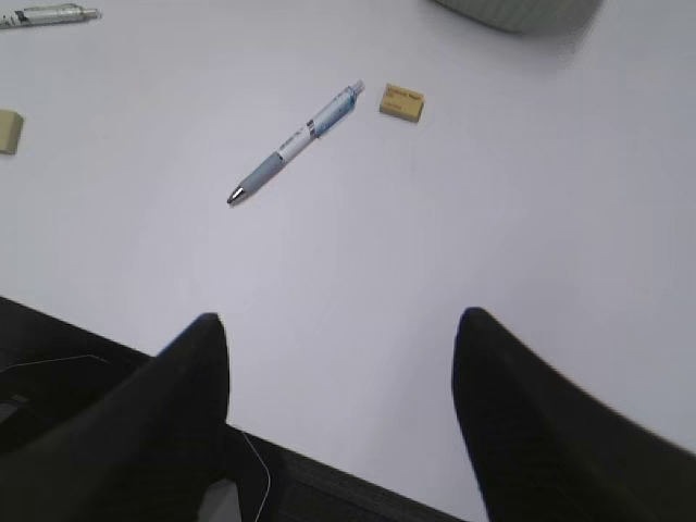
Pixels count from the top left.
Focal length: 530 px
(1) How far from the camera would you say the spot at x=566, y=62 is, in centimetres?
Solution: 45.3 cm from the camera.
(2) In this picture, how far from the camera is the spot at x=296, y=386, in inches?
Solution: That's 15.5 in.
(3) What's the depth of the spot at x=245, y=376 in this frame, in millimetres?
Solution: I'd estimate 393 mm.
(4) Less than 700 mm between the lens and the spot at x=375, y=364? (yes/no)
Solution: yes
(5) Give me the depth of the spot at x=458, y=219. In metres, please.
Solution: Looks like 0.423 m.
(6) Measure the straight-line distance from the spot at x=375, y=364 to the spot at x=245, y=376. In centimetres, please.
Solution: roughly 9.7 cm
